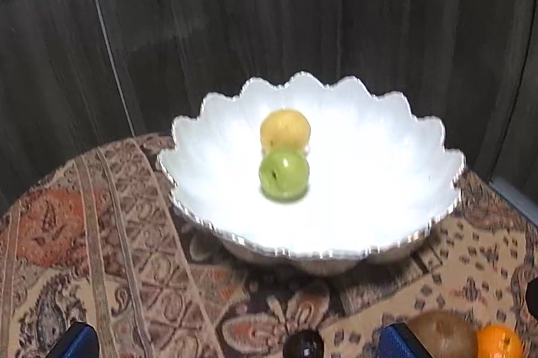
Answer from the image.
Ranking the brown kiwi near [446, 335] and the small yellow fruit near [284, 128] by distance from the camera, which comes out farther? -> The small yellow fruit
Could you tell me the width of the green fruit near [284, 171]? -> Roughly 46 mm
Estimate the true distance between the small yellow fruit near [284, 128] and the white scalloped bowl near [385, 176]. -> Roughly 119 mm
